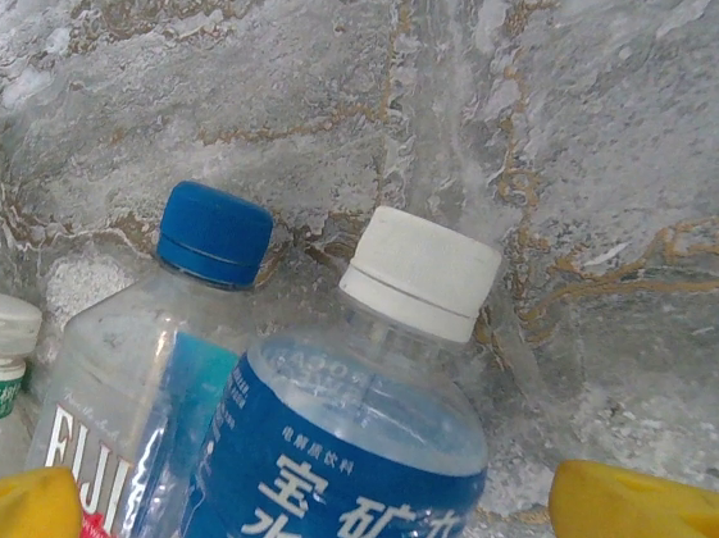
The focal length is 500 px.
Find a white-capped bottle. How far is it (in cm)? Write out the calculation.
Pixel: (418, 273)
Edges: (226, 388), (484, 470)
Span in pixels = sqrt((484 - 226)^2 + (470 - 388)^2) = 271 px
Real span: about 5.6 cm
Depth = focal length * real span / span in pixels = 500 * 5.6 / 271 = 10.3 cm
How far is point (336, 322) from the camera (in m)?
0.16
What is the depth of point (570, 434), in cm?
12.5
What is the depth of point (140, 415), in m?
0.13
